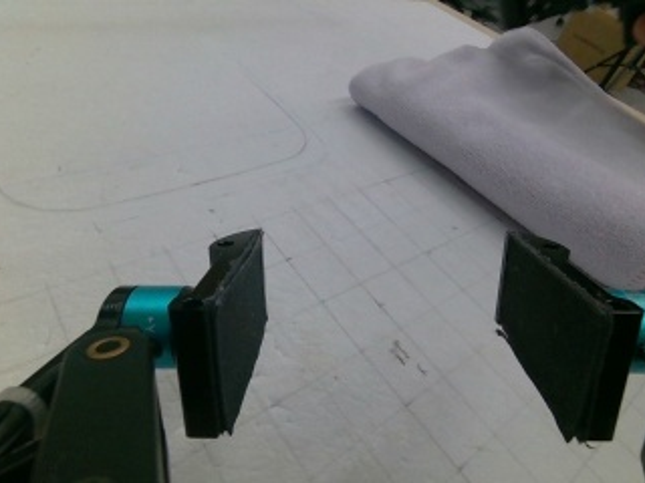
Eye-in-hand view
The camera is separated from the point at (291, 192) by 21 cm.
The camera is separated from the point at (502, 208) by 23 cm.
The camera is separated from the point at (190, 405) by 8 cm.
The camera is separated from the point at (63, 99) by 22 cm.
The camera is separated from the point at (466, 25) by 49 cm.
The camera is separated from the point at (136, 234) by 17 cm.
